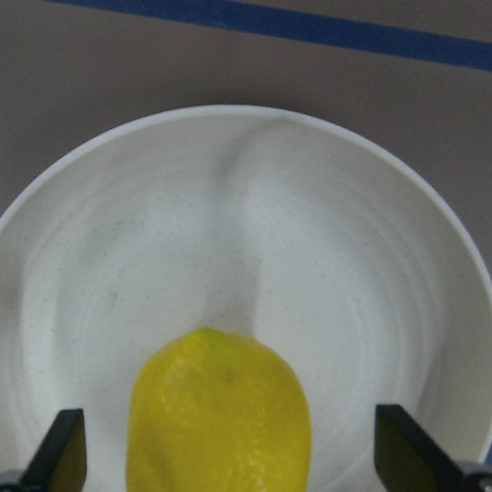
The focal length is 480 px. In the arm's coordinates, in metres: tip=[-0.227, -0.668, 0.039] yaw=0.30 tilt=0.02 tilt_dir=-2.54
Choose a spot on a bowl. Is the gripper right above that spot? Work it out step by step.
Bowl: pixel (265, 224)
Where the gripper would land: (226, 417)
Offset right in the image ≈ 0.017 m
Offset up in the image ≈ 0.062 m
Image right, in the arm's axes = (cos(yaw), sin(yaw)) = (cos(0.30), sin(0.30)) = (0.955, 0.296)
Image up, in the arm's axes = (-sin(yaw), cos(yaw)) = (-0.296, 0.955)
Move = offset right × image right + offset up × image up = 0.017 × (0.955, 0.296) + 0.062 × (-0.296, 0.955) = (-0.002, 0.064) m
Goal = tip + move = (-0.227, -0.668) + (-0.002, 0.064) = (-0.229, -0.604) m
Length of the move = √((-0.002)² + 0.064²) = 0.064 m
Lined up (within 0.02 m)? 0.064 ≥ 0.02, so no
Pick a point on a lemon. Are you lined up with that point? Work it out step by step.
Lemon: pixel (220, 420)
Where the gripper would land: (226, 417)
Offset right in the image ≈ -0.003 m
Offset up in the image ≈ 0.010 m
Image right, in the arm's axes = (cos(yaw), sin(yaw)) = (cos(0.30), sin(0.30)) = (0.955, 0.296)
Image up, in the arm's axes = (-sin(yaw), cos(yaw)) = (-0.296, 0.955)
Move = offset right × image right + offset up × image up = -0.003 × (0.955, 0.296) + 0.010 × (-0.296, 0.955) = (-0.006, 0.009) m
Goal = tip + move = (-0.227, -0.668) + (-0.006, 0.009) = (-0.233, -0.659) m
Length of the move = √((-0.006)² + 0.009²) = 0.011 m
Lined up (within 0.02 m)? 0.011 < 0.02, so yes
